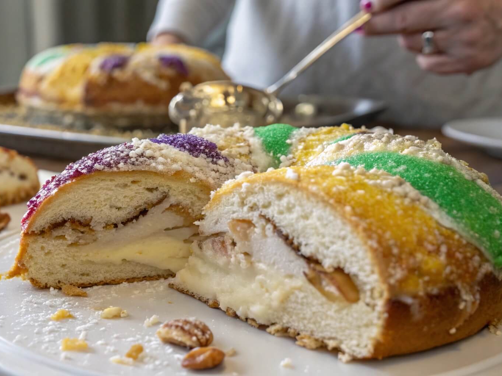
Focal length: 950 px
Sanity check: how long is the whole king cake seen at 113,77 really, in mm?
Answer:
206 millimetres
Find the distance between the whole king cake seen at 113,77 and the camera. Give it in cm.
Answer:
94.0 centimetres
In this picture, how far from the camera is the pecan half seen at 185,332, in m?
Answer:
0.446 metres
